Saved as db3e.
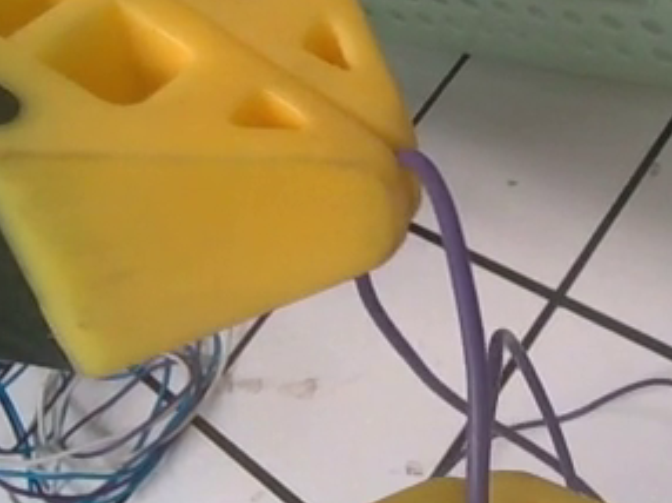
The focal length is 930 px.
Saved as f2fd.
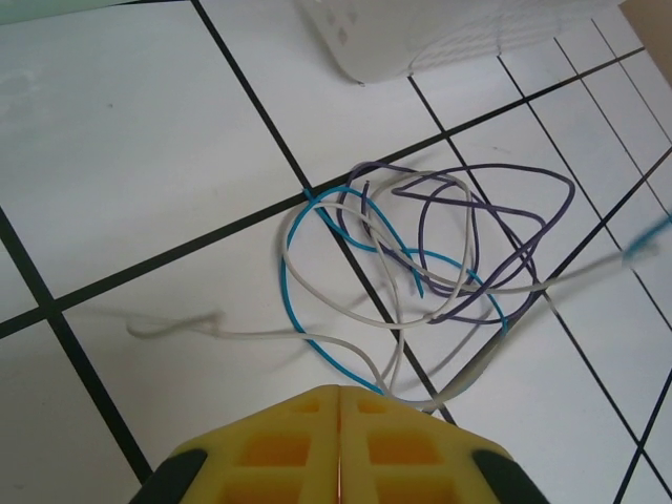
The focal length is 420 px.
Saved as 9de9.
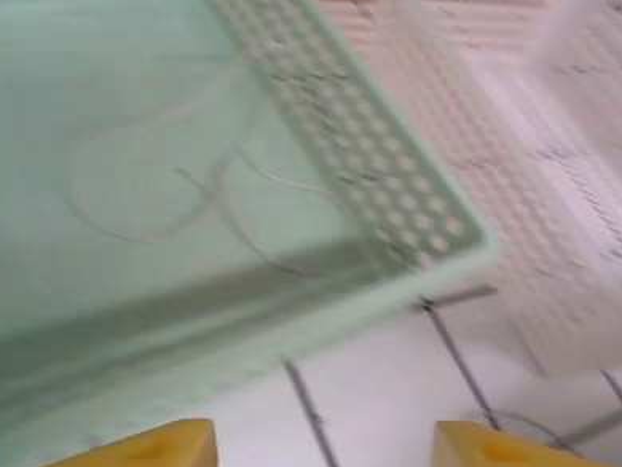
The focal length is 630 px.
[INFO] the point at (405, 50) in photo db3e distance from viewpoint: 16 in.
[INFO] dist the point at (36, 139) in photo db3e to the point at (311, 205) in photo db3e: 1 in.
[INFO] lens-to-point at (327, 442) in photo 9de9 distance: 12 in.
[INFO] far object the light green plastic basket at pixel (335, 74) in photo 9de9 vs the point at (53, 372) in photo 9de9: The light green plastic basket at pixel (335, 74) in photo 9de9.
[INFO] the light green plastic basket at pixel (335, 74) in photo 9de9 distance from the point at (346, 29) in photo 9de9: 7 in.
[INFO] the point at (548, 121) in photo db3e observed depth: 13 in.
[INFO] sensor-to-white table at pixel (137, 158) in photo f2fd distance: 6 in.
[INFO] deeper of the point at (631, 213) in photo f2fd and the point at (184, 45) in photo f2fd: The point at (631, 213) in photo f2fd.
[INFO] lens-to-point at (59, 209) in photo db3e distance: 3 in.
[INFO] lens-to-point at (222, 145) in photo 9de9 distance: 16 in.
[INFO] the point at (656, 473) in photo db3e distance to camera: 10 in.
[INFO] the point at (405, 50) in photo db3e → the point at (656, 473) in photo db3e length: 8 in.
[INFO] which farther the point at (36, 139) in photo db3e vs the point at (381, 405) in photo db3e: The point at (381, 405) in photo db3e.
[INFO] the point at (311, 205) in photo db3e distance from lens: 4 in.
